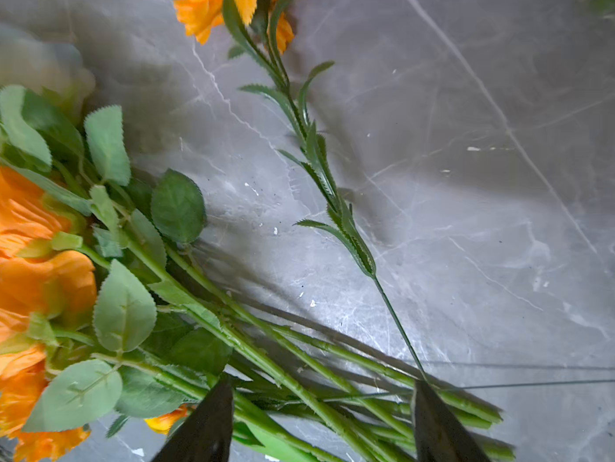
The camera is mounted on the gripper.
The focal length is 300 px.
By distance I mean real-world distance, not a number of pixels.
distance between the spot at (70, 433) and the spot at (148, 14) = 0.271 m
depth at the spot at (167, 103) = 0.213 m
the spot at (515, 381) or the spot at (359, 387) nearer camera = the spot at (515, 381)
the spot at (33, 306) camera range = 0.187 m
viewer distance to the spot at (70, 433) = 0.207 m
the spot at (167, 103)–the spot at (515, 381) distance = 0.282 m
